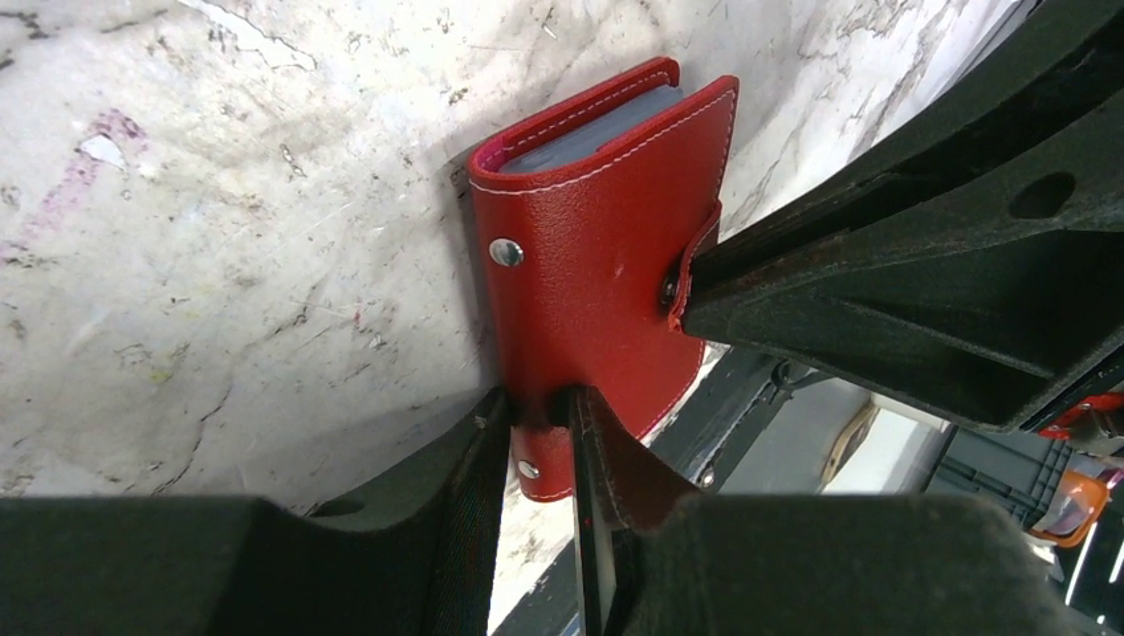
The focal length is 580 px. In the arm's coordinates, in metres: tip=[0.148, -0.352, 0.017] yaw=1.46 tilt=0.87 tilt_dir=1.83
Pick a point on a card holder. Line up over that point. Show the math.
Card holder: pixel (595, 225)
Going straight down, the gripper lands at: (539, 396)
Gap right in the picture ≈ 0.006 m
Gap up in the picture ≈ 0.050 m
Picture right, in the arm's axes = (cos(yaw), sin(yaw)) = (cos(1.46), sin(1.46)) = (0.111, 0.994)
Picture up, in the arm's axes = (-sin(yaw), cos(yaw)) = (-0.994, 0.111)
Move = gap right * picture right + gap up * picture up = 0.006 * (0.111, 0.994) + 0.050 * (-0.994, 0.111) = (-0.049, 0.012) m
New position = tip + move = (0.148, -0.352) + (-0.049, 0.012) = (0.099, -0.340) m
Distance to move = sqrt((-0.049)^2 + 0.012^2) = 0.050 m
Lined up before the move (within 0.02 m)? 0.050 >= 0.02, so no
